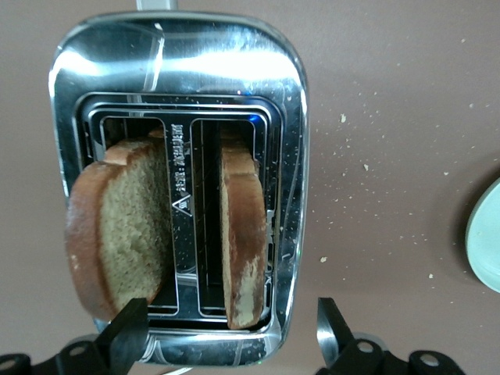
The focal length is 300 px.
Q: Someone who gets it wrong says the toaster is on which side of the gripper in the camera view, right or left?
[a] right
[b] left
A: a
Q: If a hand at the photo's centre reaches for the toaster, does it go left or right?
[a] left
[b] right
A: a
